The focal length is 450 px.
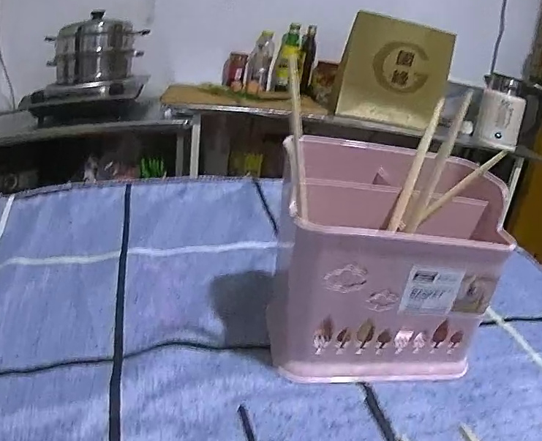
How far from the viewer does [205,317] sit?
0.336 metres

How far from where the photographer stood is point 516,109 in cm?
123.0

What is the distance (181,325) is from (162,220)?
0.195 meters

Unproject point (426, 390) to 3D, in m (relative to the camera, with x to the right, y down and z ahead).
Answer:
(0.107, 0.114, 0.280)

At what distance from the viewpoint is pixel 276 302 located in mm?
321

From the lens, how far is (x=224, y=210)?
20.69 inches

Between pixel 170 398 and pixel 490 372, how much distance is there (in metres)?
0.236

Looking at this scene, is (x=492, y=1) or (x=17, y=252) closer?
(x=17, y=252)

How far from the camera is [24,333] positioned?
11.82 inches

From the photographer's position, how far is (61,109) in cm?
110.0

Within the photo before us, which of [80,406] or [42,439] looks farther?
[80,406]

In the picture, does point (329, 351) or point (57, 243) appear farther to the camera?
point (57, 243)

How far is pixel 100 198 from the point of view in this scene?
0.525 meters

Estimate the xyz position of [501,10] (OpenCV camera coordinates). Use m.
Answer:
(0.869, -0.931, 1.532)

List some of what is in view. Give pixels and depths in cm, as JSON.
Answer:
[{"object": "pink utensil holder", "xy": [382, 290], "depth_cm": 26.4}, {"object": "steel steamer pot", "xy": [96, 48], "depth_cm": 115.7}, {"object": "white kettle", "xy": [506, 114], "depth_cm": 124.2}, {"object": "gold box", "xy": [393, 70], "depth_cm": 117.2}]

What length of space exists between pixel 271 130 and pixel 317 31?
1.349 ft

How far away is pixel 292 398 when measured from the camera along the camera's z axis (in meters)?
0.263

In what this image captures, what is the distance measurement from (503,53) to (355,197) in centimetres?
174.3
